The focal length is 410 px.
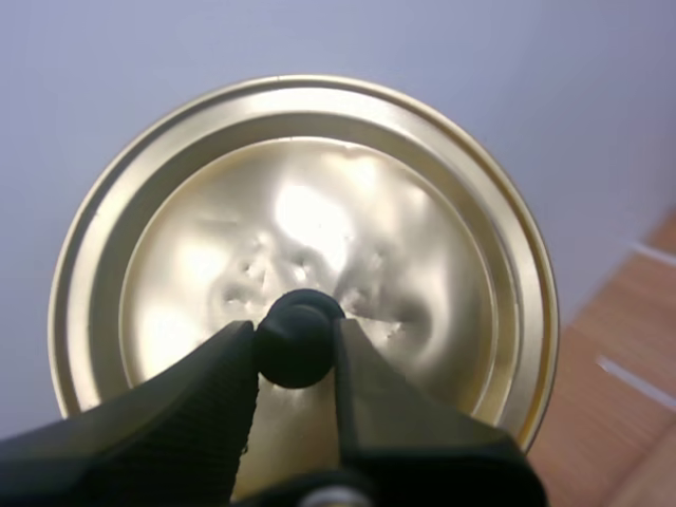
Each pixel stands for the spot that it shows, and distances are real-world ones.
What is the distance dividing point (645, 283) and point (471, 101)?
38.4cm

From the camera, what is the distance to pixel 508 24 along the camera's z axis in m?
0.276

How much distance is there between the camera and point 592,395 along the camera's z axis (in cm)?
44.5

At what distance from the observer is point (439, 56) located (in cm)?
25.3

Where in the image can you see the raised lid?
(421, 244)

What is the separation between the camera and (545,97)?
32.7 cm

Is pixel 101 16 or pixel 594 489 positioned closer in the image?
pixel 101 16

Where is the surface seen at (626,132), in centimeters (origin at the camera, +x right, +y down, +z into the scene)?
(29.3, -12.5, 42.4)

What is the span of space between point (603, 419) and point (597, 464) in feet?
0.151

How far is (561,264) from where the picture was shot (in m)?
0.448

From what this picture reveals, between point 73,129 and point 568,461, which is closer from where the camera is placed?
point 73,129

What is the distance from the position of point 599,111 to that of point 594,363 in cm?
27.7

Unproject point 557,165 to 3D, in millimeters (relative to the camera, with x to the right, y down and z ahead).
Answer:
(193, -80, 373)

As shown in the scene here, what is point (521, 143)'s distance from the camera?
1.083 feet

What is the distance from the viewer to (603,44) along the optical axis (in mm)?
348

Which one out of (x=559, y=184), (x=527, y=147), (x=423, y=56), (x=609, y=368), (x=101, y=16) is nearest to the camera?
(x=101, y=16)

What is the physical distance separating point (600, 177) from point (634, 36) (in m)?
0.131

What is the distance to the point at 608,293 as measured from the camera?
0.514m
